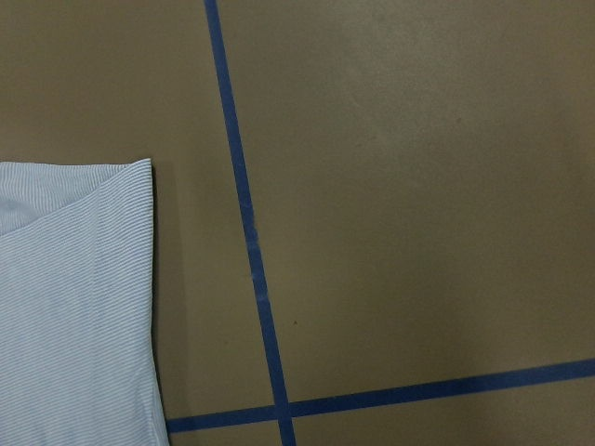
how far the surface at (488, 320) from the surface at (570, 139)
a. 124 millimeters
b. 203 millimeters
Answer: a.
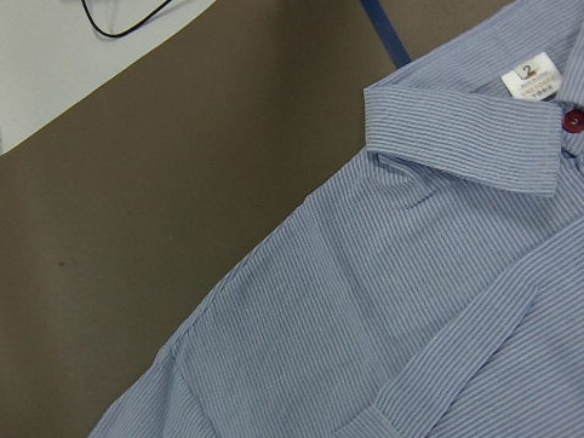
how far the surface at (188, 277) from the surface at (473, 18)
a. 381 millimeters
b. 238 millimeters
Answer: b.
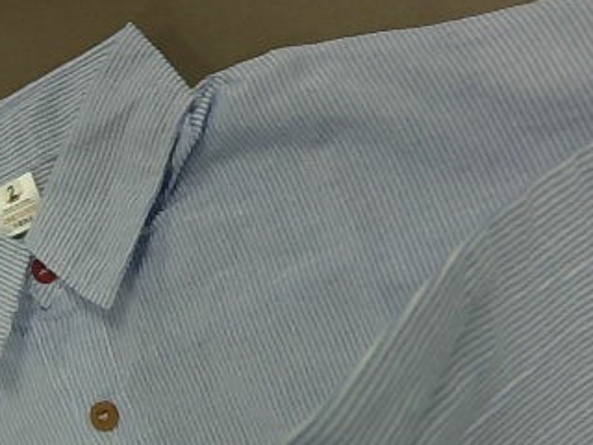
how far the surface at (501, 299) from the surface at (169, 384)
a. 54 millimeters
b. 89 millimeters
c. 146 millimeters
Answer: c.
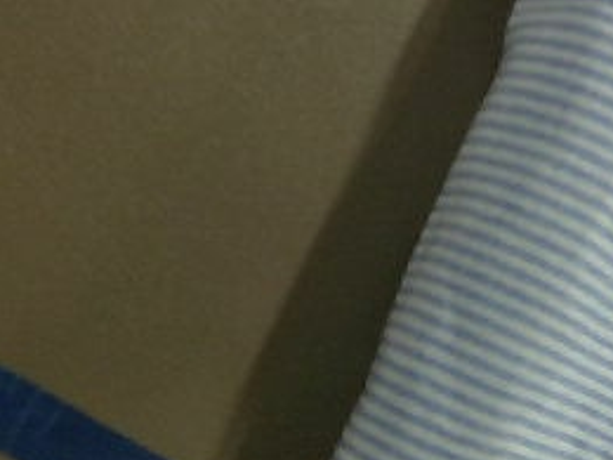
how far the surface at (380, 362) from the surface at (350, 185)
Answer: 26 millimeters
